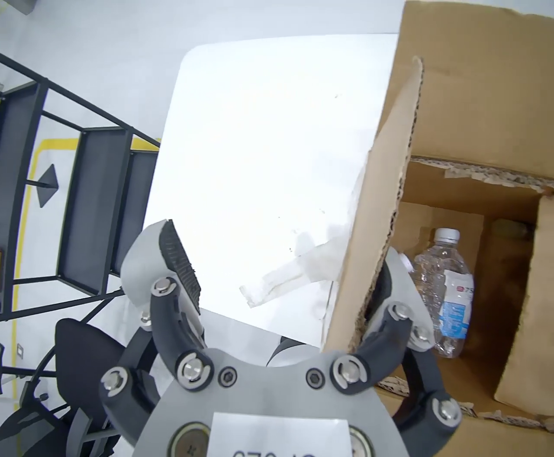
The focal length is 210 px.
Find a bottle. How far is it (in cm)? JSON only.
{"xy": [443, 280], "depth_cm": 27.7}
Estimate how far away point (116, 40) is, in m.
1.489
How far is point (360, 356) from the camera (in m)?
0.061
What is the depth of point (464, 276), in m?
0.266
